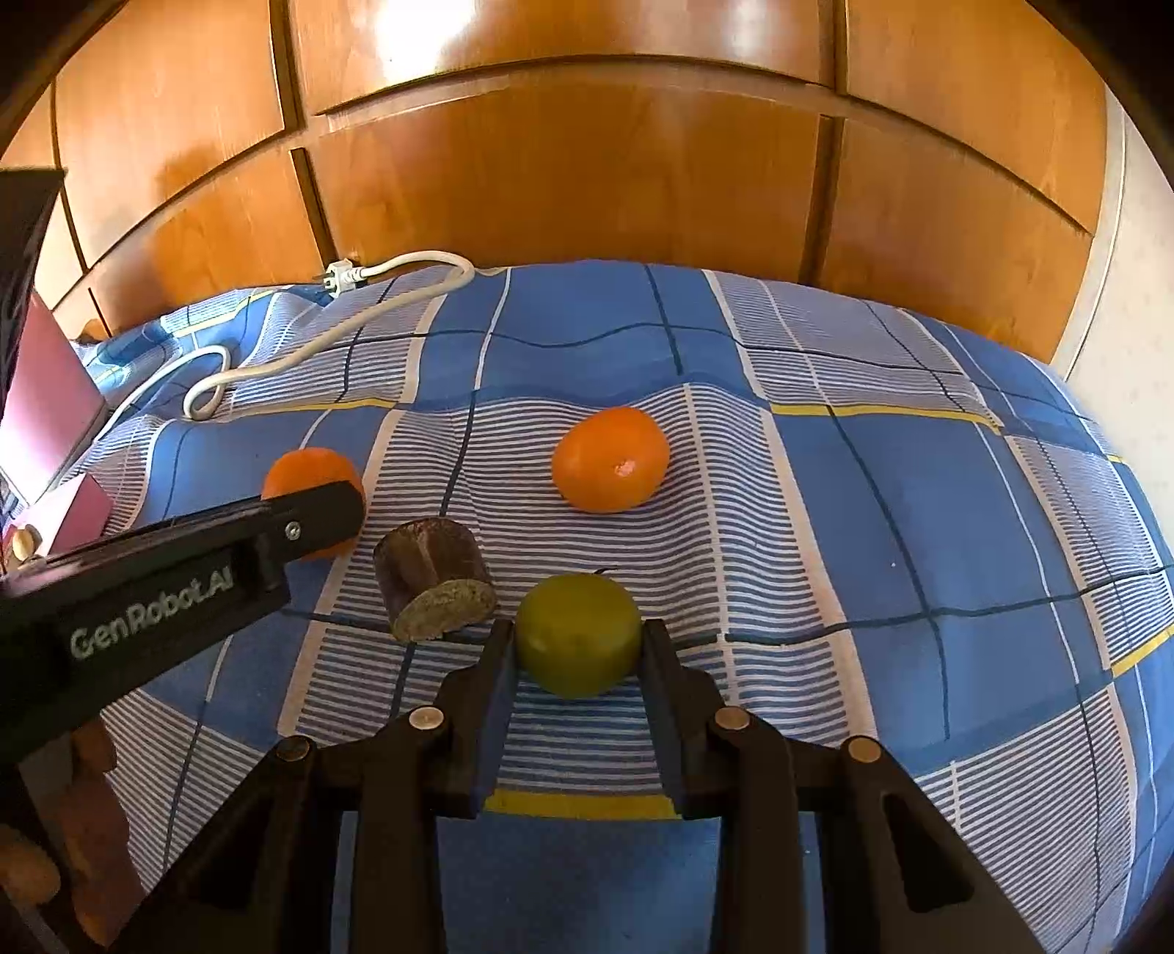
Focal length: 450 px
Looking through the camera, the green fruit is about 0.10 m away.
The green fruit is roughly 0.03 m across.
